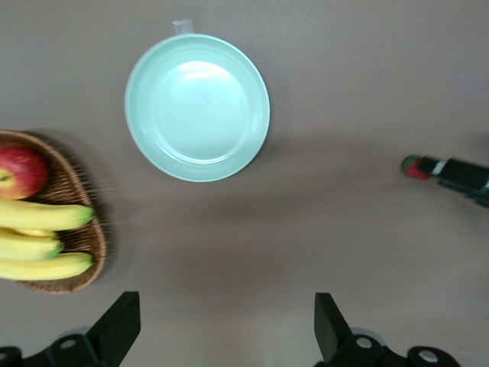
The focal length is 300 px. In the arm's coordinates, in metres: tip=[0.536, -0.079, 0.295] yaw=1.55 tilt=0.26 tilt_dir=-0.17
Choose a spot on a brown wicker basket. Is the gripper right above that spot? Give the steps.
Brown wicker basket: at (66, 186)
Going straight down, the gripper lands at: (247, 163)
Error right in the image ≈ -0.285 m
Error up in the image ≈ -0.040 m
Image right, in the arm's axes = (cos(yaw), sin(yaw)) = (cos(1.55), sin(1.55)) = (0.021, 1.000)
Image up, in the arm's axes = (-sin(yaw), cos(yaw)) = (-1.000, 0.021)
Move = error right · image right + error up · image up = -0.285 · (0.021, 1.000) + (-0.040) · (-1.000, 0.021) = (0.034, -0.286) m
Target = tip + move = (0.536, -0.079) + (0.034, -0.286) = (0.570, -0.365) m
Distance to move = √(0.034² + (-0.286)²) = 0.288 m
Lined up (within 0.02 m)? 0.288 ≥ 0.02, so no
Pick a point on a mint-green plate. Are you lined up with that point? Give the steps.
Mint-green plate: at (197, 103)
Going straight down, the gripper lands at: (247, 163)
Error right in the image ≈ -0.071 m
Error up in the image ≈ 0.083 m
Image right, in the arm's axes = (cos(yaw), sin(yaw)) = (cos(1.55), sin(1.55)) = (0.021, 1.000)
Image up, in the arm's axes = (-sin(yaw), cos(yaw)) = (-1.000, 0.021)
Move = error right · image right + error up · image up = -0.071 · (0.021, 1.000) + 0.083 · (-1.000, 0.021) = (-0.084, -0.069) m
Target = tip + move = (0.536, -0.079) + (-0.084, -0.069) = (0.452, -0.148) m
Distance to move = √((-0.084)² + (-0.069)²) = 0.109 m
Lined up (within 0.02 m)? 0.109 ≥ 0.02, so no
